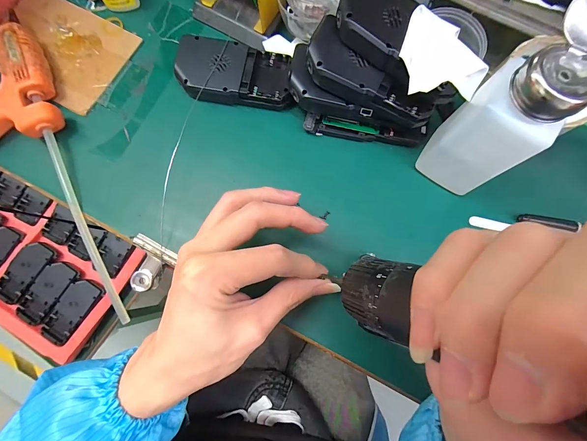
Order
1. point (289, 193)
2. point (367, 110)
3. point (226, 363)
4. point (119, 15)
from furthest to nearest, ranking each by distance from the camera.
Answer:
point (119, 15) → point (367, 110) → point (289, 193) → point (226, 363)

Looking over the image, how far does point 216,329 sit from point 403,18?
261 mm

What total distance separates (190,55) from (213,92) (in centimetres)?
4.9

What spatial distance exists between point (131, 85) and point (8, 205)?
1.546ft

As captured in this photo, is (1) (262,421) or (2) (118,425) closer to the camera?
(2) (118,425)

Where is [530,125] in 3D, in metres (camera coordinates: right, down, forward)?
(0.147, -0.059, 0.181)

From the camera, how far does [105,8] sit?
315mm

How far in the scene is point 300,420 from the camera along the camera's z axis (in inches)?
14.37

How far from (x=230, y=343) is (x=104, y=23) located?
34.4cm

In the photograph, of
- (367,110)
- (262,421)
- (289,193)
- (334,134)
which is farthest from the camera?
(262,421)

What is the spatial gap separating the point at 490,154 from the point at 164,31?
0.33 m

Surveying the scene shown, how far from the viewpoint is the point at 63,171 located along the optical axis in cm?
26.6

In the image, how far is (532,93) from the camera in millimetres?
169

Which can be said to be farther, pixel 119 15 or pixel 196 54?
pixel 119 15

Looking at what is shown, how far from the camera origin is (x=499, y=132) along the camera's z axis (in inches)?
7.51

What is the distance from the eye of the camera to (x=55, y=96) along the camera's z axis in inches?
11.26

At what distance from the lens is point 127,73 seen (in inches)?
11.81

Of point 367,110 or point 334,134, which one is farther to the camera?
point 334,134

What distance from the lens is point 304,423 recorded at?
361 mm

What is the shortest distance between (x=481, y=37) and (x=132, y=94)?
0.33 metres

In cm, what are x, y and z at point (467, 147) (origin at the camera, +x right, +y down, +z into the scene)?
(12.9, -5.4, 21.6)

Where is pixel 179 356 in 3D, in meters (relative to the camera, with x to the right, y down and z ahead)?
(-0.068, 0.081, 0.175)

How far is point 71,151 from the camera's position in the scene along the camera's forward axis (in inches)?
11.01
